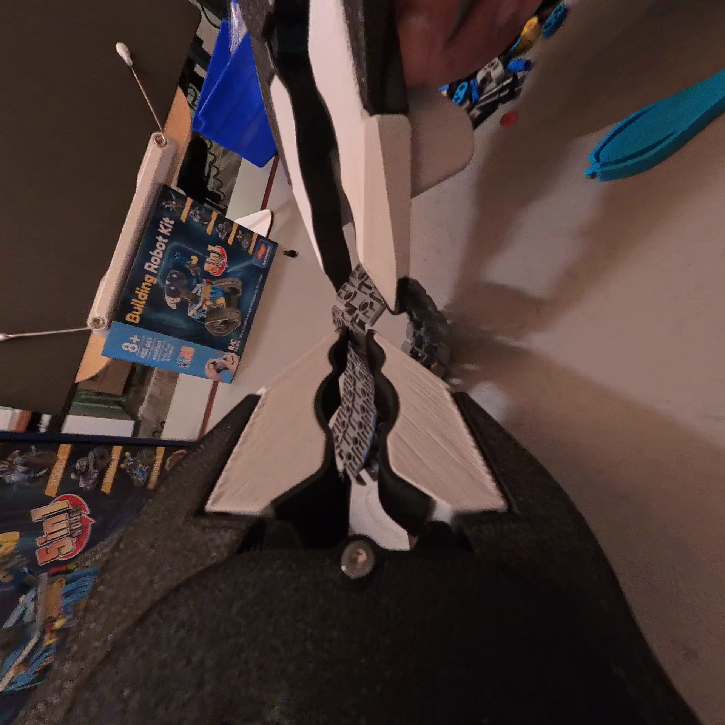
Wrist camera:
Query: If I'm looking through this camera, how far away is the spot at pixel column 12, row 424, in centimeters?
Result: 145.9 cm
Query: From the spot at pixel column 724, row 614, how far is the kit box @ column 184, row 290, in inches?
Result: 16.5 in
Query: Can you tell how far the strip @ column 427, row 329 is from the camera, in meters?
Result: 0.138 m
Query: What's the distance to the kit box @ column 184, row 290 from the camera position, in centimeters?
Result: 33.3 cm
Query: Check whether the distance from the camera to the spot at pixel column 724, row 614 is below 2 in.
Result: no
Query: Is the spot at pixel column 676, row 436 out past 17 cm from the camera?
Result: no
